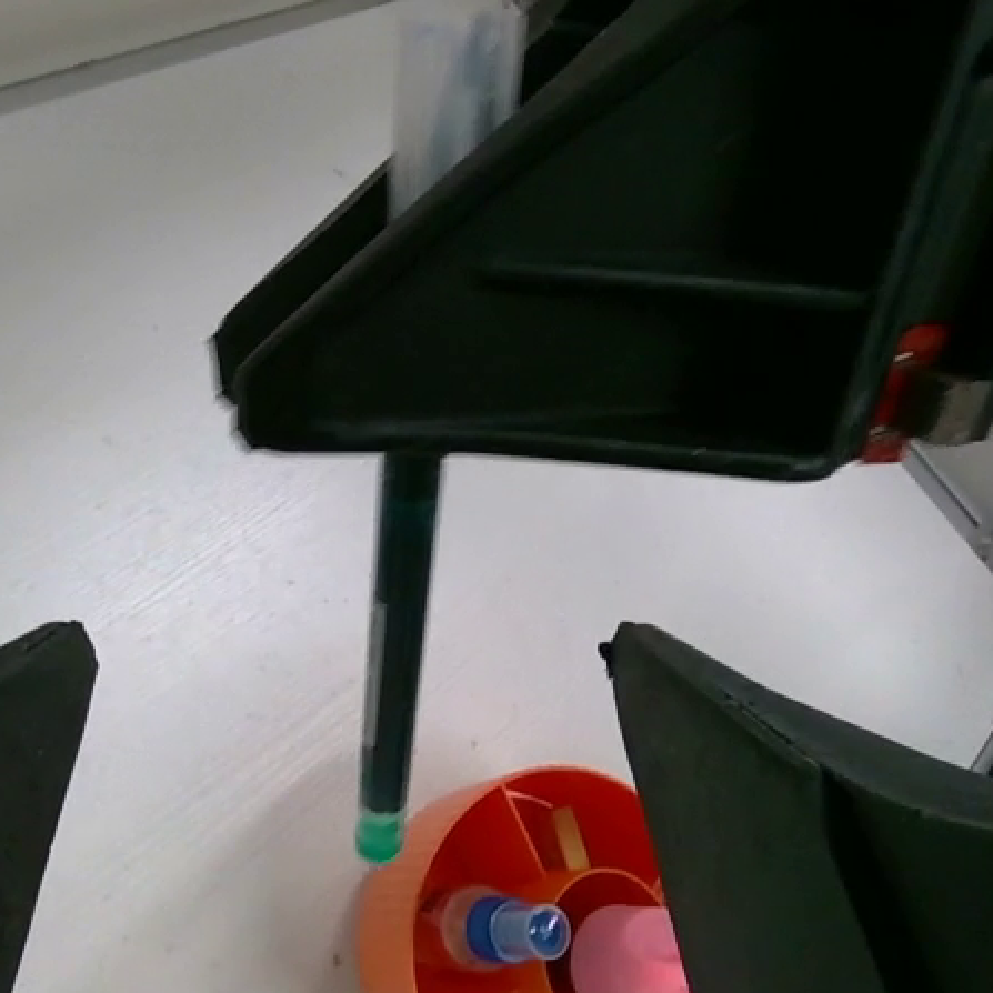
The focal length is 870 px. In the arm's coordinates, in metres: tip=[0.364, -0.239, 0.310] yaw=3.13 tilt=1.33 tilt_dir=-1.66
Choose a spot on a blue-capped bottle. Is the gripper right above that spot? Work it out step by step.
Blue-capped bottle: pixel (503, 927)
Spot straight below the gripper: (167, 830)
Error right in the image ~ 0.103 m
Error up in the image ~ -0.043 m
Image right, in the arm's axes = (cos(yaw), sin(yaw)) = (cos(3.13), sin(3.13)) = (-1.000, 0.012)
Image up, in the arm's axes = (-sin(yaw), cos(yaw)) = (-0.012, -1.000)
Move = error right * image right + error up * image up = 0.103 * (-1.000, 0.012) + (-0.043) * (-0.012, -1.000) = (-0.102, 0.044) m
Goal = tip + move = (0.364, -0.239) + (-0.102, 0.044) = (0.262, -0.195) m
Length of the move = sqrt((-0.102)**2 + 0.044**2) = 0.111 m
Lined up (within 0.02 m)? 0.111 >= 0.02, so no
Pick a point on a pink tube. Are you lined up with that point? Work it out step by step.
Pink tube: pixel (645, 969)
Spot straight below the gripper: (167, 830)
Error right in the image ~ 0.150 m
Error up in the image ~ -0.056 m
Image right, in the arm's axes = (cos(yaw), sin(yaw)) = (cos(3.13), sin(3.13)) = (-1.000, 0.012)
Image up, in the arm's axes = (-sin(yaw), cos(yaw)) = (-0.012, -1.000)
Move = error right * image right + error up * image up = 0.150 * (-1.000, 0.012) + (-0.056) * (-0.012, -1.000) = (-0.149, 0.058) m
Goal = tip + move = (0.364, -0.239) + (-0.149, 0.058) = (0.215, -0.181) m
Length of the move = sqrt((-0.149)**2 + 0.058**2) = 0.160 m
Lined up (within 0.02 m)? 0.160 >= 0.02, so no
